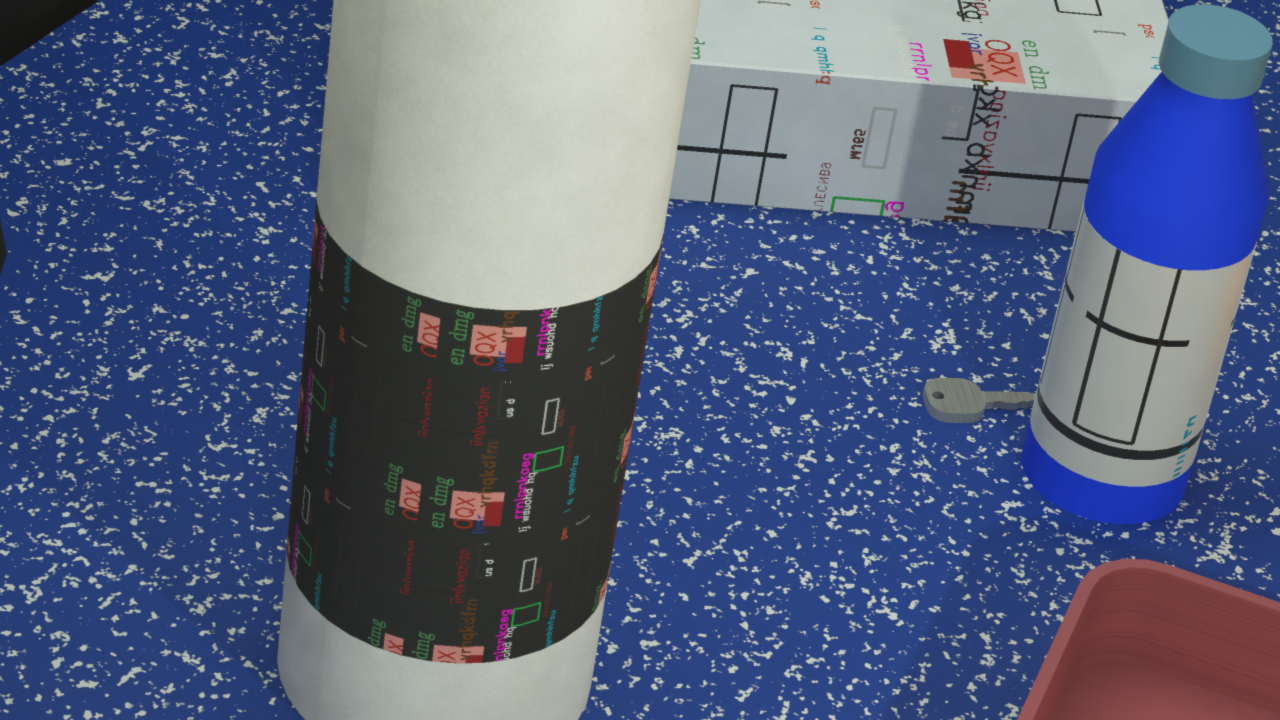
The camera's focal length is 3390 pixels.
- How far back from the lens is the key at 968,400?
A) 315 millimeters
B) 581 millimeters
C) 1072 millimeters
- C
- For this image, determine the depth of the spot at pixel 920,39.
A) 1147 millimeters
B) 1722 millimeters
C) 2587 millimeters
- A
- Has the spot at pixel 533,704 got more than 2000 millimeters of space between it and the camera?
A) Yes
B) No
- B
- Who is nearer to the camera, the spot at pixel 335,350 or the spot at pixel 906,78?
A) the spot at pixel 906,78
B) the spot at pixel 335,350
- B
